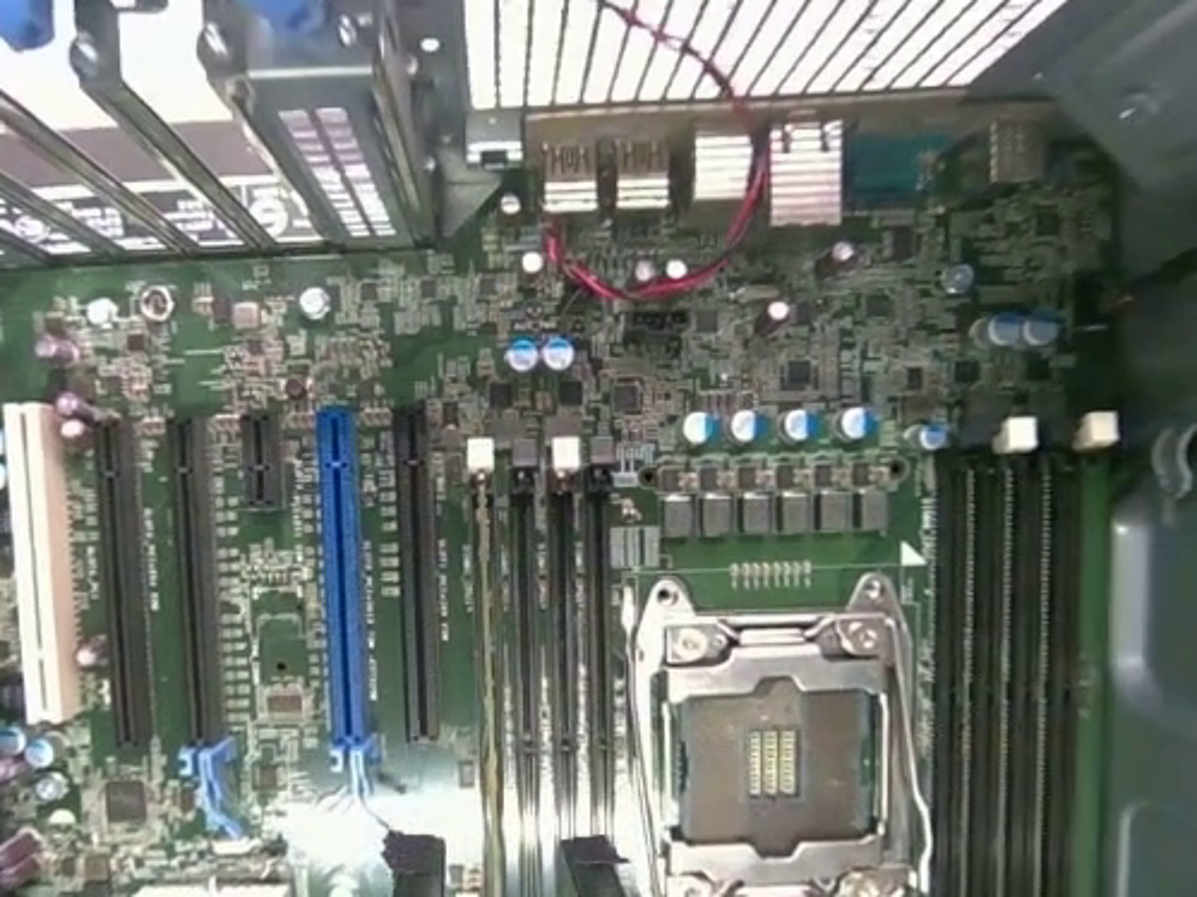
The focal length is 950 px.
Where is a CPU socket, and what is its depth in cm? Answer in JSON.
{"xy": [778, 771], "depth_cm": 26.0}
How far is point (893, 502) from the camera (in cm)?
25.4
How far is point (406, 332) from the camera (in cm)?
25.6
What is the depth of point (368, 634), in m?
0.26
